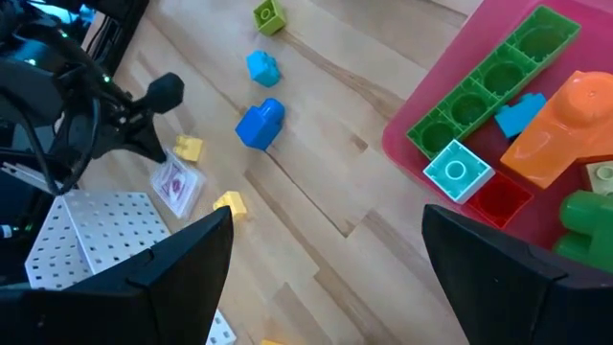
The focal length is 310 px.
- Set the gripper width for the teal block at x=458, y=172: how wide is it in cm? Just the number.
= 3.4
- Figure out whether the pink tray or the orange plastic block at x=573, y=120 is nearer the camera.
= orange plastic block
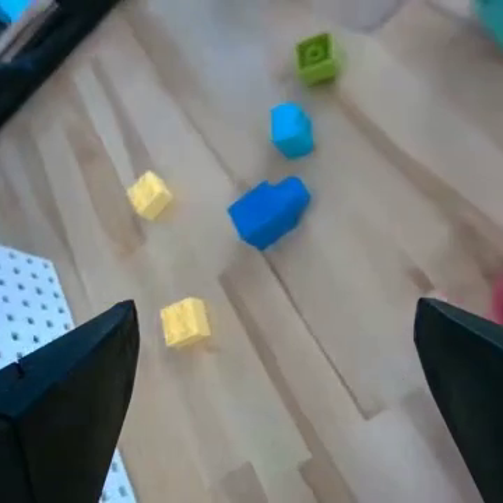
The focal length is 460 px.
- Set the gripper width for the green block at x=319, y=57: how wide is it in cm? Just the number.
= 3.5
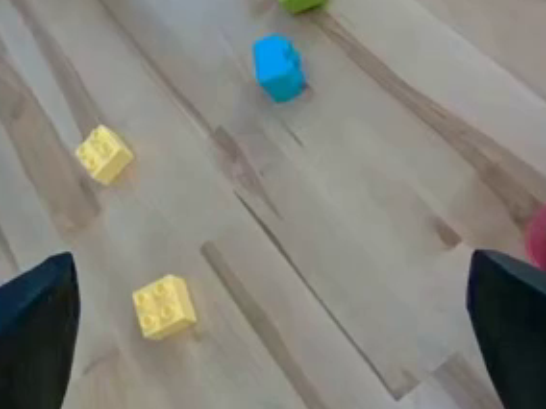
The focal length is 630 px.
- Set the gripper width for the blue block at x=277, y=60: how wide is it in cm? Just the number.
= 3.0
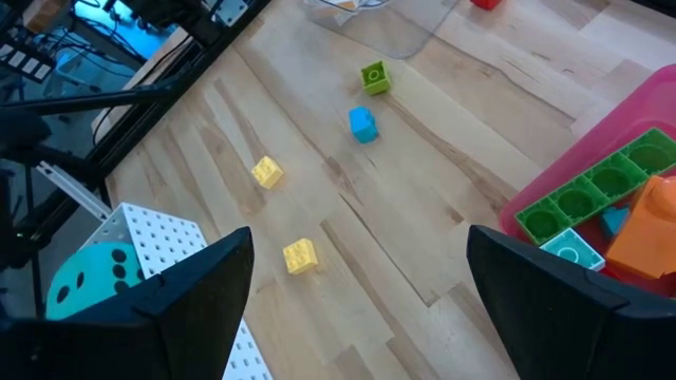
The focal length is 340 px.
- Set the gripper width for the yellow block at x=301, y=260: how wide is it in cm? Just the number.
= 3.6
